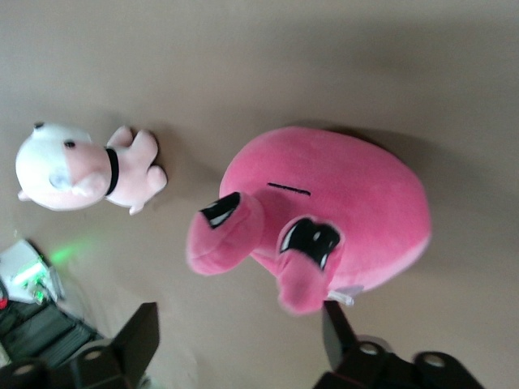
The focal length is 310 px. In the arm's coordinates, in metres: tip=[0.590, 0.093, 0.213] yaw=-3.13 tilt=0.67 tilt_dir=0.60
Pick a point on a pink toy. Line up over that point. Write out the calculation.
Pink toy: at (340, 207)
Spot straight below the gripper: (271, 275)
Gap right in the picture ≈ 0.020 m
Gap up in the picture ≈ 0.027 m
Picture right, in the arm's axes = (cos(yaw), sin(yaw)) = (cos(-3.13), sin(-3.13)) = (-1.000, -0.012)
Picture up, in the arm's axes = (-sin(yaw), cos(yaw)) = (0.012, -1.000)
Move = gap right * picture right + gap up * picture up = 0.020 * (-1.000, -0.012) + 0.027 * (0.012, -1.000) = (-0.020, -0.027) m
Goal = tip + move = (0.590, 0.093) + (-0.020, -0.027) = (0.570, 0.066) m
Distance to move = sqrt((-0.020)^2 + (-0.027)^2) = 0.034 m
Lined up to begin with (within 0.02 m)? 0.034 >= 0.02, so no
